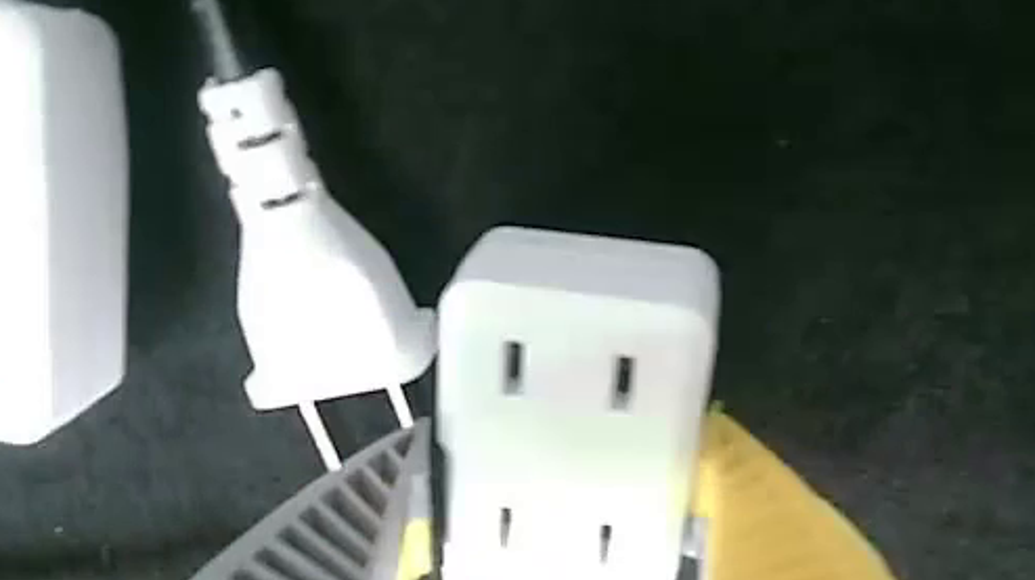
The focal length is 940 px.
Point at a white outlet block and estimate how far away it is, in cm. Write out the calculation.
Position in the image: (575, 419)
Opposite edges: (439, 428), (693, 457)
Span in the image = √((693 - 439)² + (457 - 428)²) = 256 px
Physical span ≈ 3.3 cm
Distance from the camera = focal length · physical span / span in the image = 940 · 3.3 / 256 = 12.1 cm
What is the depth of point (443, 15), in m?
0.137
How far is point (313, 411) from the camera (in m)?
0.164
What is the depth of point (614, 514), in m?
0.121
